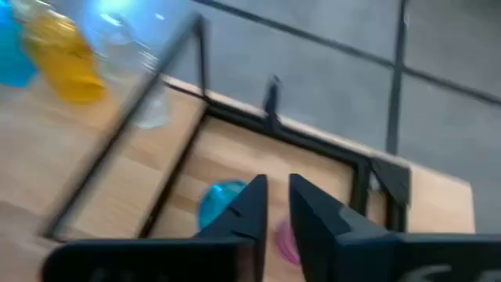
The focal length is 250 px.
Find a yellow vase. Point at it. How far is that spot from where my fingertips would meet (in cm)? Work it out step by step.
Where the fingertips would meet: at (280, 184), depth: about 10.9 cm
Yellow vase: at (58, 48), depth: about 25.2 cm
Ahead = object depth - fingertip depth = 25.2 - 10.9 = 14.3 cm
Right of the fingertips: about -20.9 cm
Down from the fingertips: about -11.2 cm
Total distance = sqrt(ahead^2 + right^2 + down^2) = sqrt(14.3^2 + (-20.9)^2 + (-11.2)^2) = 27.7 cm
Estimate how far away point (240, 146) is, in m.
0.37
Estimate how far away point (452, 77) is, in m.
1.72
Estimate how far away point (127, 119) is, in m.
0.31
